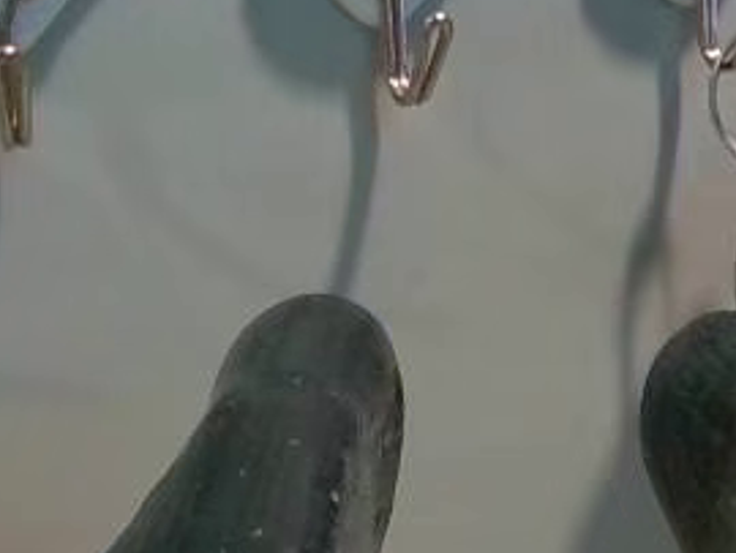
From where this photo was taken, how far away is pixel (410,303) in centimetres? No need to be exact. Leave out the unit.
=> 20
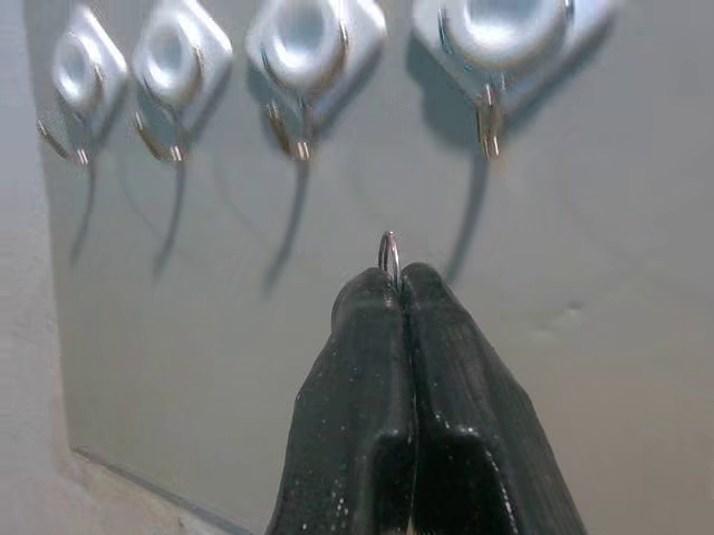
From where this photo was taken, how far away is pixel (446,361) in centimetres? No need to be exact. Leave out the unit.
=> 6
